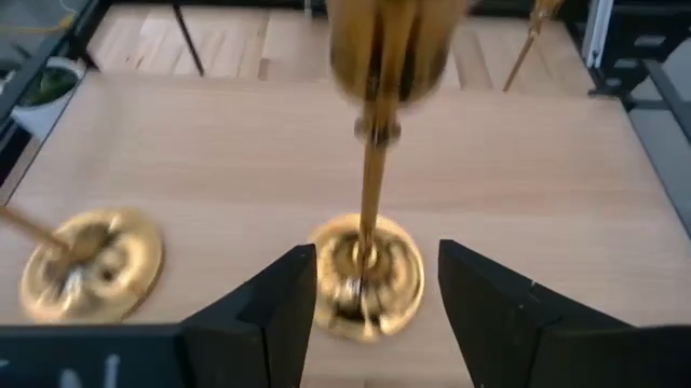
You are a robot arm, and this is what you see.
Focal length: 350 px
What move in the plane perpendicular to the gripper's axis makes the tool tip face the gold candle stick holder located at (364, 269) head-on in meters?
Left by 0.003m, down by 0.034m
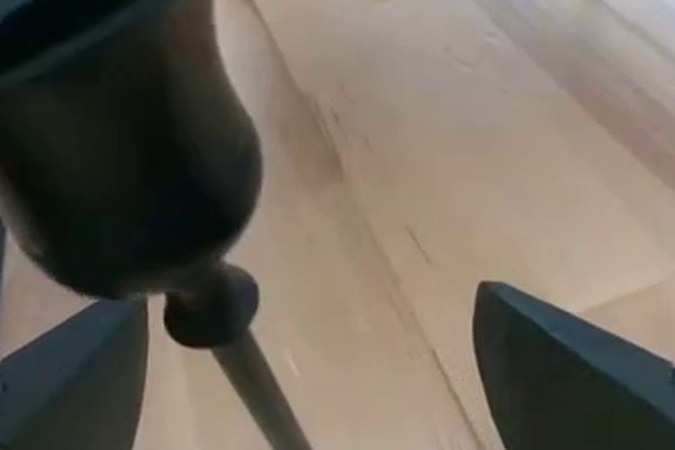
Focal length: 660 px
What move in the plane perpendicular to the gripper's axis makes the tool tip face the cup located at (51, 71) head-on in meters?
Left by 0.022m, up by 0.049m
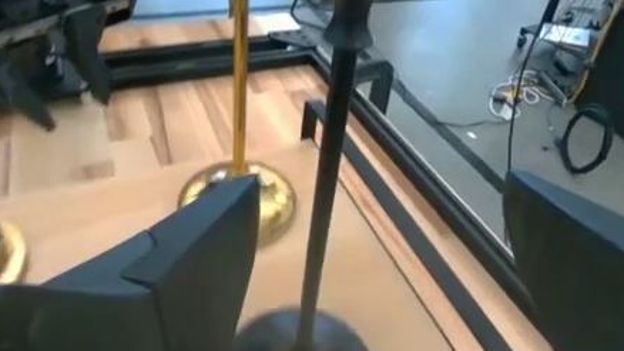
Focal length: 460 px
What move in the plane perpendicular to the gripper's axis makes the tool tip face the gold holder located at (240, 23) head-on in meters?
Left by 0.056m, up by 0.020m
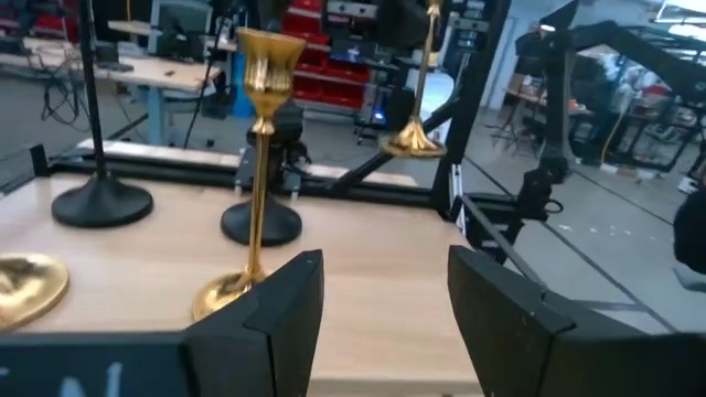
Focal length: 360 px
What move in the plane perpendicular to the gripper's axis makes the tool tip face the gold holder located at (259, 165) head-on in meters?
Left by 0.063m, up by 0.007m
